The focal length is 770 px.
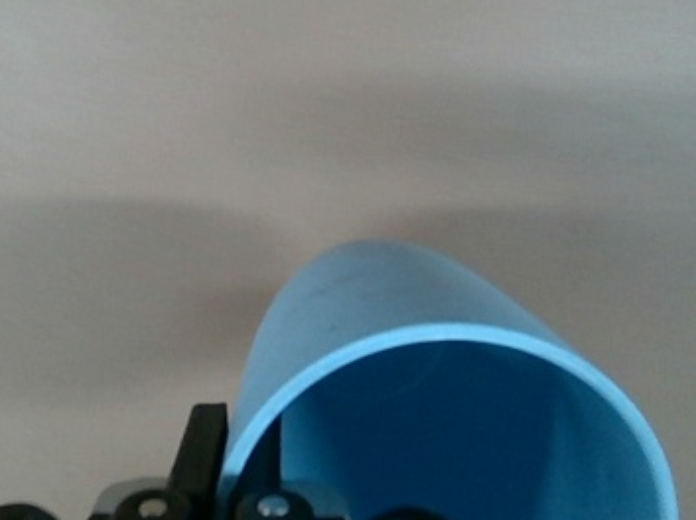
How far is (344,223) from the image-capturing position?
27.7 centimetres

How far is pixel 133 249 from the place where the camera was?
0.879 ft

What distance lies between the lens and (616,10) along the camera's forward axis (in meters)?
0.27

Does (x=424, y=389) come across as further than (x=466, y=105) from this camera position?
No

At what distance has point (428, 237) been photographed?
28.3 cm

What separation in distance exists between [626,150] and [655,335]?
73 mm

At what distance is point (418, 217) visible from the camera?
28.1cm

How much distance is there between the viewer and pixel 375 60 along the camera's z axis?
0.27 m

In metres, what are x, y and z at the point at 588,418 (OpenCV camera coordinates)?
(0.047, 0.031, 0.159)

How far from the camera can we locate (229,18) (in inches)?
10.00

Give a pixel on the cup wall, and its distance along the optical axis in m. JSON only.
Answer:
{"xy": [432, 400], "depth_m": 0.229}

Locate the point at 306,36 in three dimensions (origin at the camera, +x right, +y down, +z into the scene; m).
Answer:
(-0.014, -0.078, 0.259)

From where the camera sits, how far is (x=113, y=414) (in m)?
0.28

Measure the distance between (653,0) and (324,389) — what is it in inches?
7.06

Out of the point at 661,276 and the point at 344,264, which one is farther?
the point at 661,276

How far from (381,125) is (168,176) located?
0.08m

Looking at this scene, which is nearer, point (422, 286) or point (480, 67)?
point (422, 286)

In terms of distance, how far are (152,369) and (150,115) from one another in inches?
3.65
